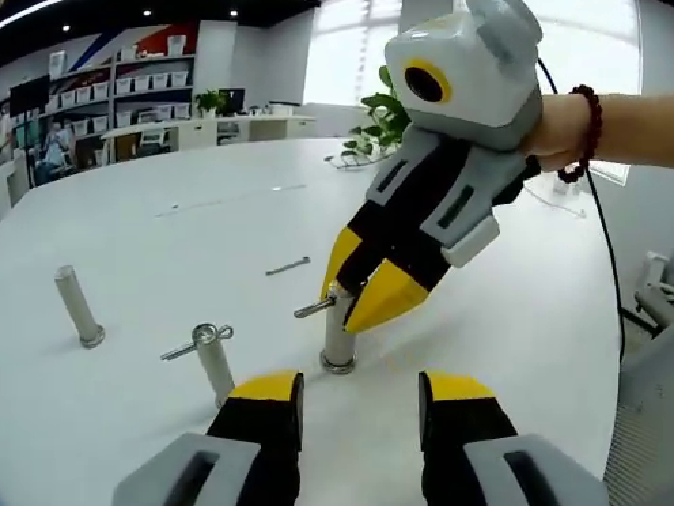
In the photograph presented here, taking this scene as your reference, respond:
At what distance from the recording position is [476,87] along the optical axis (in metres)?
0.099

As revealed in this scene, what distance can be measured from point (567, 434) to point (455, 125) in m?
0.221

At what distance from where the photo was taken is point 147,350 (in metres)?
0.174

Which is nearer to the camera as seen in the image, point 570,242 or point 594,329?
point 594,329

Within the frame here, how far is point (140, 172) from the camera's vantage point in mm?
608

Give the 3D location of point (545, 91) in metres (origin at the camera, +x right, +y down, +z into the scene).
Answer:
(1.594, -1.254, 1.532)

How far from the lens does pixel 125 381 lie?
14.5cm

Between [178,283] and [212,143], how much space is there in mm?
2855

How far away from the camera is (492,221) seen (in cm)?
12.4

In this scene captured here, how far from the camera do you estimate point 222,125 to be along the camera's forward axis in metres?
3.799

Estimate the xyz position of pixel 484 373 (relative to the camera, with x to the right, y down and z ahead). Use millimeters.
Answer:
(110, 92, 183)

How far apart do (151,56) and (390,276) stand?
5.259 m

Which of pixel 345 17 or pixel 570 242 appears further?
pixel 345 17

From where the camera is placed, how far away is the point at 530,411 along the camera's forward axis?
0.148m

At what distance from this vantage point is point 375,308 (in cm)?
14.4

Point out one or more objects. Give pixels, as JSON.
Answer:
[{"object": "ring-headed cotter pin", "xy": [194, 344]}, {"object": "thin steel cotter pin", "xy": [313, 308]}]

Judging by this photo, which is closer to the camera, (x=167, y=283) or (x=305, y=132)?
(x=167, y=283)

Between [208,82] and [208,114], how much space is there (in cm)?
200.2
